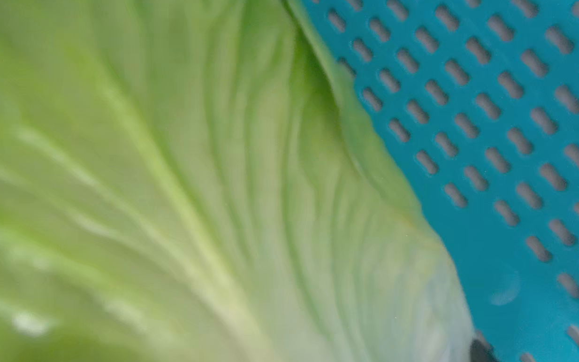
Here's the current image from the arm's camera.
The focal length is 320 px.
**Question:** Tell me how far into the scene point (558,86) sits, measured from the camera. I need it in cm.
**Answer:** 9cm.

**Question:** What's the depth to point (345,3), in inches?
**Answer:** 4in.

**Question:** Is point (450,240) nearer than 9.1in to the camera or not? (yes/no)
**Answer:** Yes.

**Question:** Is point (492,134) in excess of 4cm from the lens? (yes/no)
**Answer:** Yes.

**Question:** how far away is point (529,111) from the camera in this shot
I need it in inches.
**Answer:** 4in.

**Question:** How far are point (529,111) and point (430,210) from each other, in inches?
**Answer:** 2in.

